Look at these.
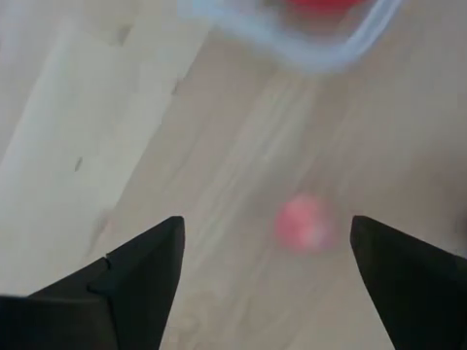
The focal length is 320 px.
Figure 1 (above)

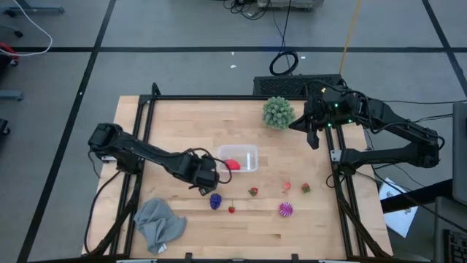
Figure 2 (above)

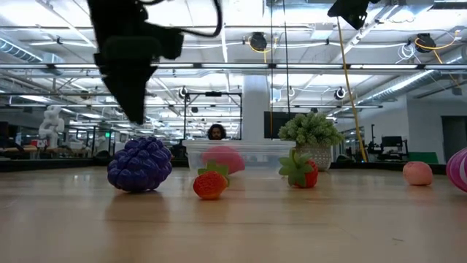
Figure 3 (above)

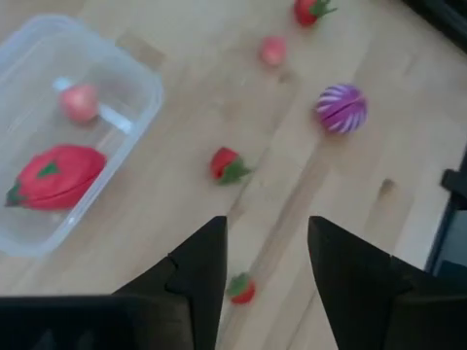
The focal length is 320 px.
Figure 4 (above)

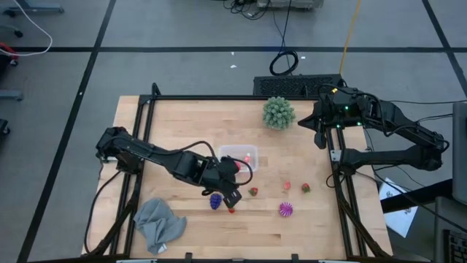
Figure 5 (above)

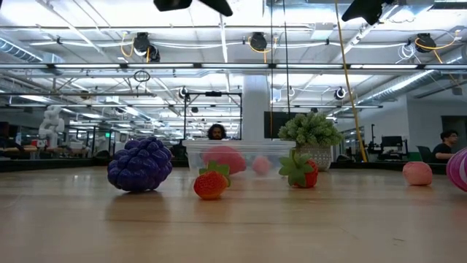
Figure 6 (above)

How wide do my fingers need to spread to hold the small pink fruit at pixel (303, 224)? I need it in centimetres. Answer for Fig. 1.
3
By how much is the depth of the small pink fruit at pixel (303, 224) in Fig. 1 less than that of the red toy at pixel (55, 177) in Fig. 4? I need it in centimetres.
5
